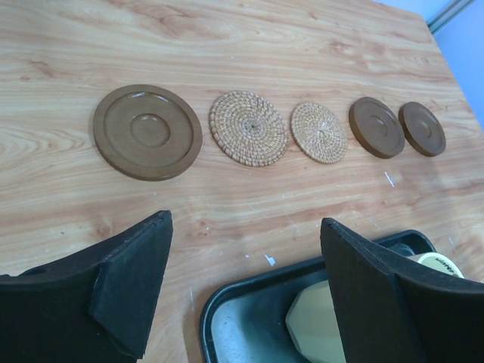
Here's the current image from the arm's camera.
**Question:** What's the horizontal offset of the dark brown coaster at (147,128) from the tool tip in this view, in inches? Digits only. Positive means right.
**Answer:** -4.2

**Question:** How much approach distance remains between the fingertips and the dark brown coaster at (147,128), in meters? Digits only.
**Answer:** 0.158

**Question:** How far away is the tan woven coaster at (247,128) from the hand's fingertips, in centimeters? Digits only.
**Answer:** 23.3

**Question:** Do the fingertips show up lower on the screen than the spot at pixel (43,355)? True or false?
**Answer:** False

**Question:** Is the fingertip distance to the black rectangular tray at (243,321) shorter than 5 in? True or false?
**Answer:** False

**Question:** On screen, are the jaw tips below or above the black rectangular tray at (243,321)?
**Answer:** Above

